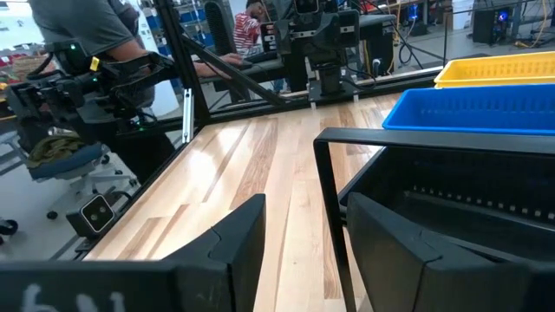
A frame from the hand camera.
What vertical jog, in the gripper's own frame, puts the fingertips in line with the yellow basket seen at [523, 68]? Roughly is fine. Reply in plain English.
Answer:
Target offset 4 cm up.
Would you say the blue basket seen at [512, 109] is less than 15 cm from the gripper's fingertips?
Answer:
No.
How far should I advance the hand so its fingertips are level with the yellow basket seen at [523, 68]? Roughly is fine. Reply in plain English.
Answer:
Roughly 28 cm.
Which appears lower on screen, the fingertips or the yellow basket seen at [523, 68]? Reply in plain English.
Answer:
In the image, the fingertips appear lower than the yellow basket seen at [523, 68].
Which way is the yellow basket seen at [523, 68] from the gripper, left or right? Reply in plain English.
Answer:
right
